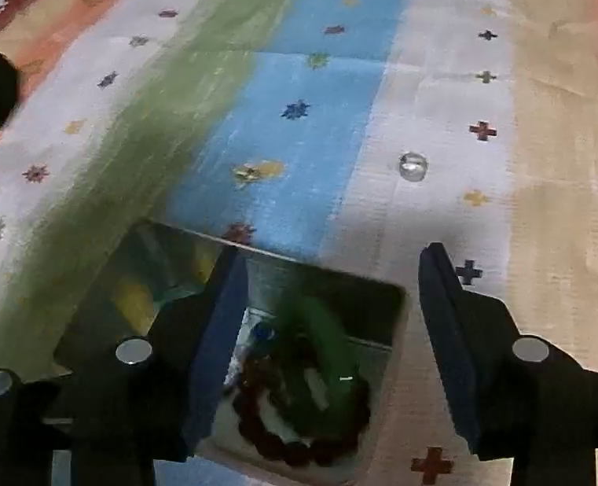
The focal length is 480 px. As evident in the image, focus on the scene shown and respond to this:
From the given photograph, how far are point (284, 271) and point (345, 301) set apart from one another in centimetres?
3.1

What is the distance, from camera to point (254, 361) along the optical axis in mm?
251

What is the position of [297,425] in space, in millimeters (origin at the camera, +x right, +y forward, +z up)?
(-2, 231, -92)

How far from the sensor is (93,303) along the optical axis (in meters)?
0.219

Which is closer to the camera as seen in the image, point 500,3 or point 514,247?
point 514,247

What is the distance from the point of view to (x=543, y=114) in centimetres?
31.9

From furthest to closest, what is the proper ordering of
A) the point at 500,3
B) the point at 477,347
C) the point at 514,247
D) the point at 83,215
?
the point at 500,3 → the point at 83,215 → the point at 514,247 → the point at 477,347

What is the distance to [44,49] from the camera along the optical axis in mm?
459

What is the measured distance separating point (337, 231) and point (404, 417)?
12.2 cm

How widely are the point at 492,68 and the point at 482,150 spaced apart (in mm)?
93

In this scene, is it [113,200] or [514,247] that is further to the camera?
[113,200]

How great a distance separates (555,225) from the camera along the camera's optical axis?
272mm

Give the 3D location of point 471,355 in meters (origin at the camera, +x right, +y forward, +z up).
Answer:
(0.029, 0.079, -0.020)

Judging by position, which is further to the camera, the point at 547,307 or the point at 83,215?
the point at 83,215

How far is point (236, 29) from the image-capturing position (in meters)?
0.430

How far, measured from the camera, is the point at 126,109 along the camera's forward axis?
0.378 meters

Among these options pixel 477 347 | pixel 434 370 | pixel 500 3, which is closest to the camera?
pixel 477 347

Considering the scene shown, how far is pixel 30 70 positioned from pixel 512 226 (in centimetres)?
48.3

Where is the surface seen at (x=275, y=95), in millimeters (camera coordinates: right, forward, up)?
(-20, 370, 116)

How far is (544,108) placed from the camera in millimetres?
321

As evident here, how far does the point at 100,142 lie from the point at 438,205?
0.261m

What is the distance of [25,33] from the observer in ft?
1.606

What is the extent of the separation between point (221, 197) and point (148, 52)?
202 mm
